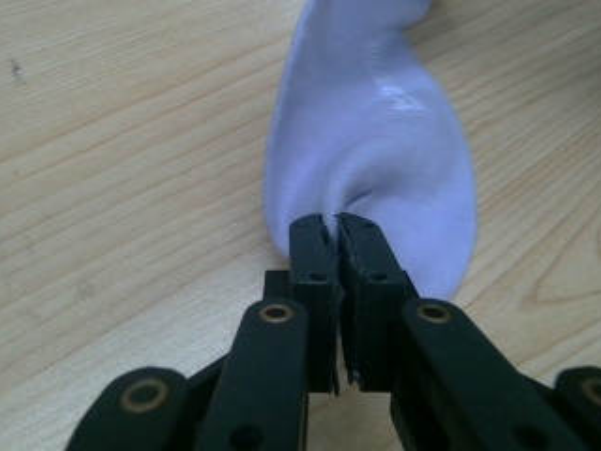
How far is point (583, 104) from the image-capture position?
150 mm

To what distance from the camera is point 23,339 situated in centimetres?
11.2

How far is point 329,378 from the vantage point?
76 millimetres

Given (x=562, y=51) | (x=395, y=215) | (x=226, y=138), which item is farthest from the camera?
(x=562, y=51)

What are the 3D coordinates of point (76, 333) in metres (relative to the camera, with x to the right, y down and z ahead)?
(-0.064, 0.031, 0.113)

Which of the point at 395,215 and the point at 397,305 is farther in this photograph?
the point at 395,215

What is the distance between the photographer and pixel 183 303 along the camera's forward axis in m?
0.117

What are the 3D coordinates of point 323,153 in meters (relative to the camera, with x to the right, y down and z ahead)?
(0.006, -0.020, 0.113)

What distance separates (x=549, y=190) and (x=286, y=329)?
0.112 m

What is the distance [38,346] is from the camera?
11.1 cm

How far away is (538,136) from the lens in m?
0.144

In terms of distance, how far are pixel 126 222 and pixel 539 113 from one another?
14.8cm

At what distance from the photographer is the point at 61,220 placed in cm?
12.6

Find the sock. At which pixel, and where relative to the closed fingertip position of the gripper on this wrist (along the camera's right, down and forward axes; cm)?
[370, 121], offset (1.3, -3.7, 0.7)

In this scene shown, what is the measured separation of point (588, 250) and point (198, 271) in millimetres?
119

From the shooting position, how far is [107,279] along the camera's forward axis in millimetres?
119

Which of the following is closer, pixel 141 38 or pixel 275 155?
pixel 275 155

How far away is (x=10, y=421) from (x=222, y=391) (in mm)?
87
